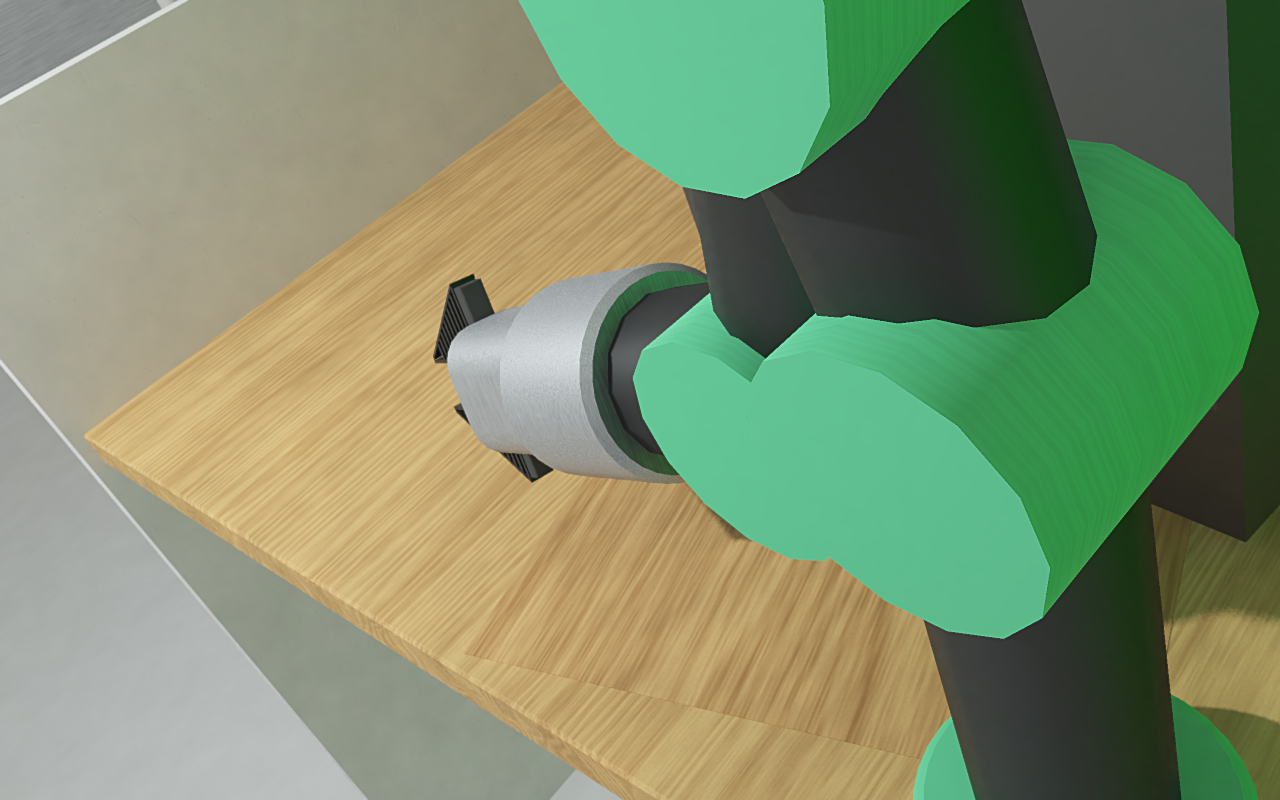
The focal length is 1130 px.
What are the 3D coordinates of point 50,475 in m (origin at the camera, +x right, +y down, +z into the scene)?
(-1.222, 0.157, 2.341)

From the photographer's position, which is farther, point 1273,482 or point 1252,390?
point 1273,482

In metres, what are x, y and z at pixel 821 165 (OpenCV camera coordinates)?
(0.032, -0.042, 0.200)

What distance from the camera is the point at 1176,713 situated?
13.68 inches

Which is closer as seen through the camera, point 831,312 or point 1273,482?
point 831,312

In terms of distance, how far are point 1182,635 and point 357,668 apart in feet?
2.683

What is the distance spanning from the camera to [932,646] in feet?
0.961

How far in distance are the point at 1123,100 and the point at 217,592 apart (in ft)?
2.684

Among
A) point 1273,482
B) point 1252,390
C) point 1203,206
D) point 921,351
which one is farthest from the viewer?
point 1273,482

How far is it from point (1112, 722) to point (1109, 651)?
0.085ft

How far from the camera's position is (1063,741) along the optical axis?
277 millimetres

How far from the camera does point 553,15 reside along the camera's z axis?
207 mm

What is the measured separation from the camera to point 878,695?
1.413 feet

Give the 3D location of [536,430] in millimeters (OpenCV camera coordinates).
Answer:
(-36, 11, 392)

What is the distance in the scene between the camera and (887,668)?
1.440 feet

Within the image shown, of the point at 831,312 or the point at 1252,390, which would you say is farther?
the point at 1252,390

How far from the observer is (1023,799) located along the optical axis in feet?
0.983

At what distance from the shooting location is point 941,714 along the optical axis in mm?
415

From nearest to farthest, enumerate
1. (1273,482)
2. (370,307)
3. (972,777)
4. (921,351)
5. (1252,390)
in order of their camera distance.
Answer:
(921,351), (972,777), (1252,390), (1273,482), (370,307)

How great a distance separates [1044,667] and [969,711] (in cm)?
3.5

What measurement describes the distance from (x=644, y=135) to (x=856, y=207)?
4.1 cm

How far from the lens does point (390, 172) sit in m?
0.977

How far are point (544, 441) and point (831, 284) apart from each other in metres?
0.192
